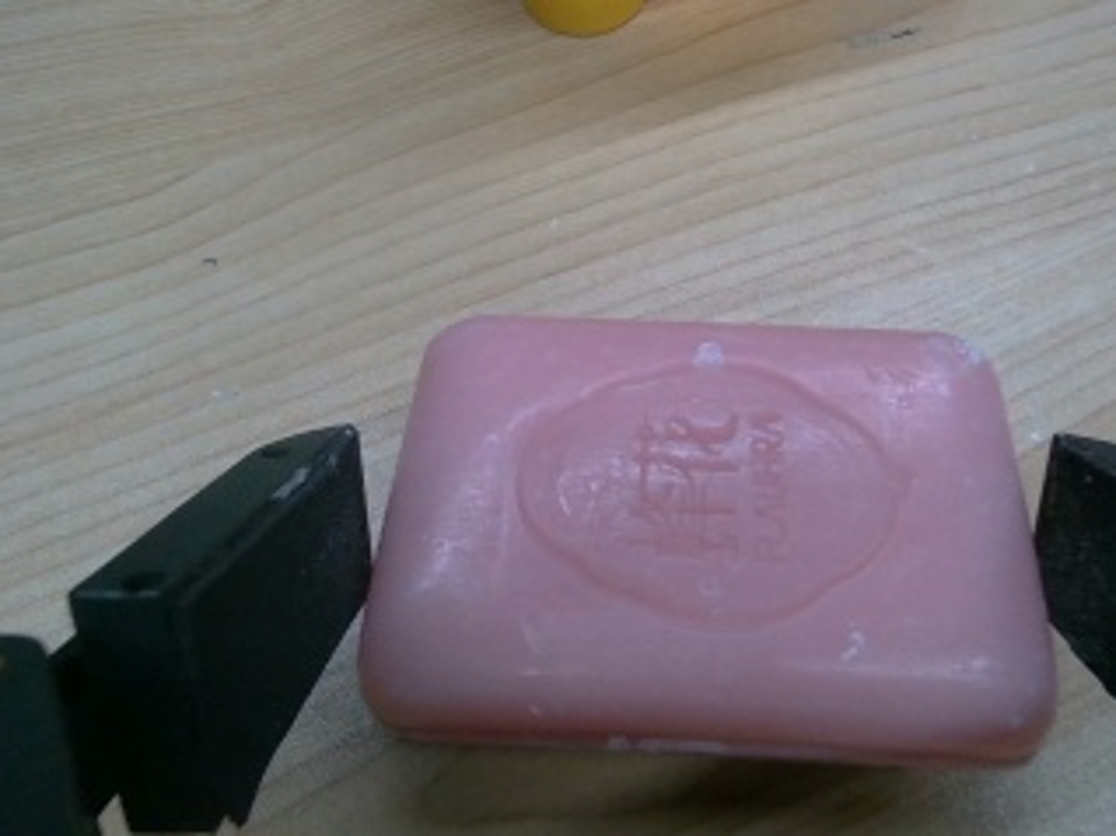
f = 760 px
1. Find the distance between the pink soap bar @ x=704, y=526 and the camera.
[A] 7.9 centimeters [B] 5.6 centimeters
A
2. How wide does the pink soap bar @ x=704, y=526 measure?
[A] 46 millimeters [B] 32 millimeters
A
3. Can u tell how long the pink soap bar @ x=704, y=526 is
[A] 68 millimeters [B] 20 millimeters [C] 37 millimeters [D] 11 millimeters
A
